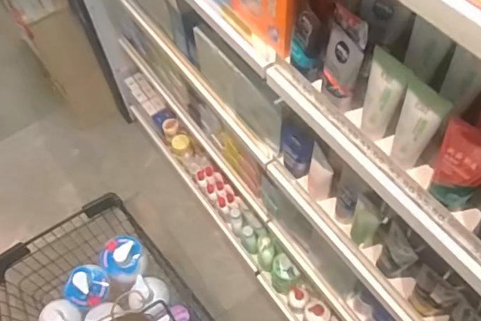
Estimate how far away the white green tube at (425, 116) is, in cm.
59.4
